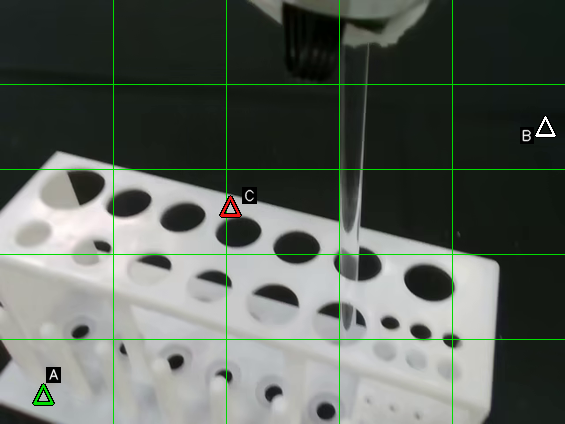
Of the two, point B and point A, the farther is point B.
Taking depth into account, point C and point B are 318 millimeters apart.
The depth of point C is 261 millimeters.
